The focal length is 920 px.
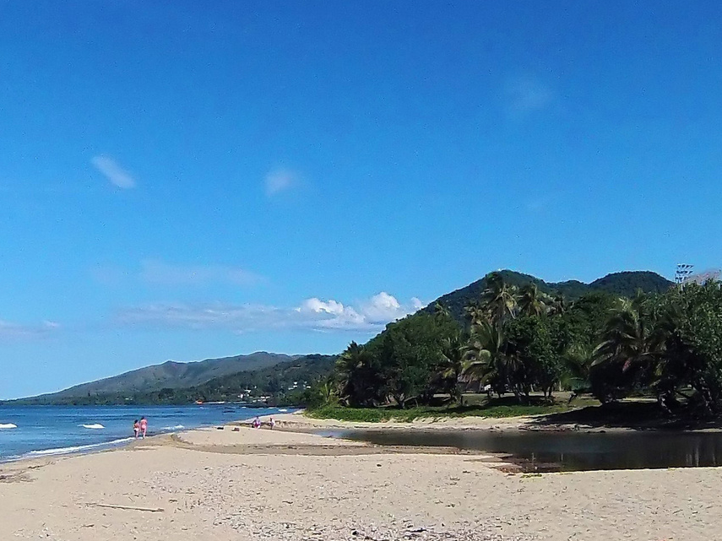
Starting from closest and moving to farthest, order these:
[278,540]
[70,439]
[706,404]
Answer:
1. [278,540]
2. [706,404]
3. [70,439]

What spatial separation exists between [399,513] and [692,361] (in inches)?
1476

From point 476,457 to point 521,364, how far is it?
41132 millimetres

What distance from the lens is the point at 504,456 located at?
36.8 m

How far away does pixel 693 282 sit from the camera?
2461 inches

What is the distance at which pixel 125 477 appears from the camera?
31350 millimetres

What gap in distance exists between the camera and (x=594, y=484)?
22200 millimetres

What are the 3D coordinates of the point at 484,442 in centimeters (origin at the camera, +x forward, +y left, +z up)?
(4678, -638, -872)

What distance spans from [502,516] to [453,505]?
92.0 inches

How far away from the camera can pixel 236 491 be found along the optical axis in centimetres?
2528

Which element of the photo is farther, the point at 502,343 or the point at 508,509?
the point at 502,343

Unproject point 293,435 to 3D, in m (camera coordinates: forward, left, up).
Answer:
(61.21, 3.95, -10.47)

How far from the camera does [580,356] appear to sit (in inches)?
2423

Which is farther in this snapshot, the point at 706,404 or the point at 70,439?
the point at 70,439

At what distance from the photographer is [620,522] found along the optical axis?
1541 cm

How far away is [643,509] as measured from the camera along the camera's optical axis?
16.7m

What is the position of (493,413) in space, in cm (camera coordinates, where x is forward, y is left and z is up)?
(7127, -1044, -1111)

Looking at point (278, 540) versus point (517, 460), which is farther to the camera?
point (517, 460)

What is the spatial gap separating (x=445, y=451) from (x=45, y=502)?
65.5 ft

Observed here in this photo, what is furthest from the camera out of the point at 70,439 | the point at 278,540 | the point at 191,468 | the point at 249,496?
the point at 70,439

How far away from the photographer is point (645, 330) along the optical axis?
5498 cm

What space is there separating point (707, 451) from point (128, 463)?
22224 mm

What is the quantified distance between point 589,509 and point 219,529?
689 centimetres
